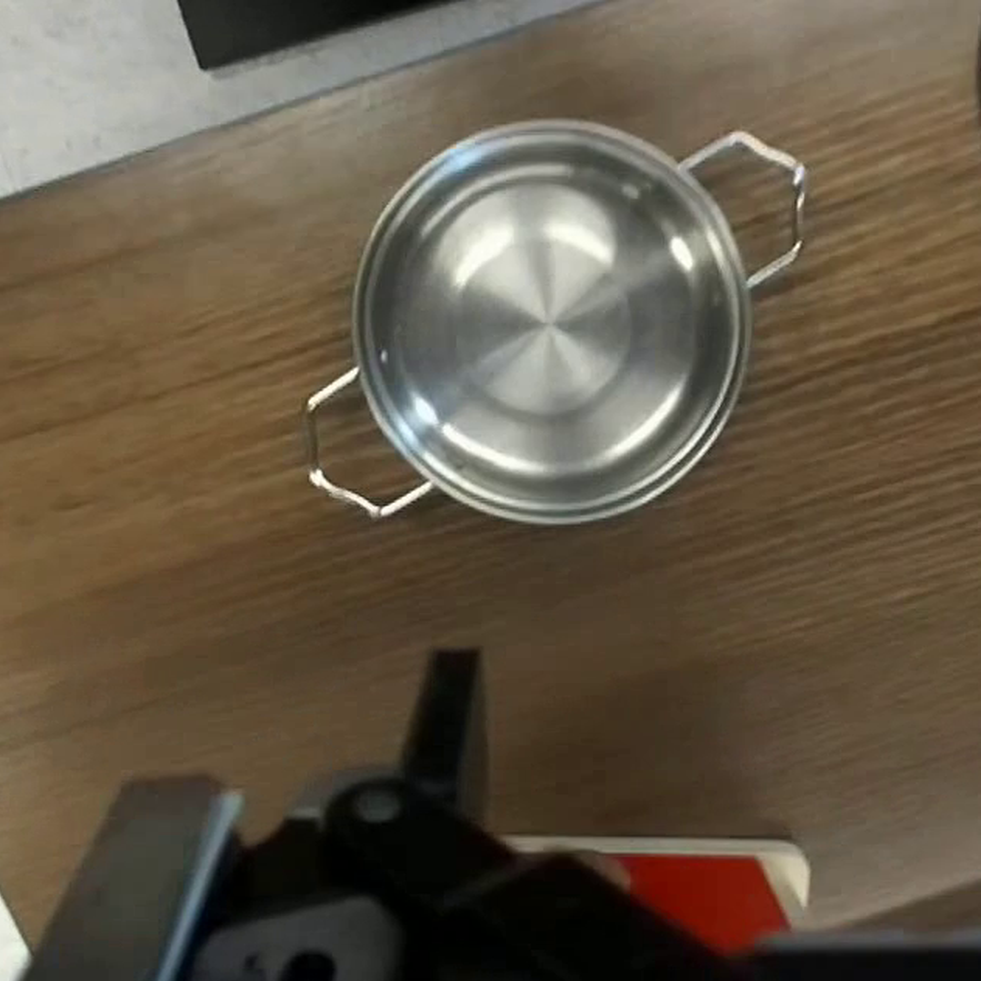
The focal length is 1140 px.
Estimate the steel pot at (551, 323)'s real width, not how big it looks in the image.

~10.0 cm.

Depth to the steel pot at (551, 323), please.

~30.5 cm.

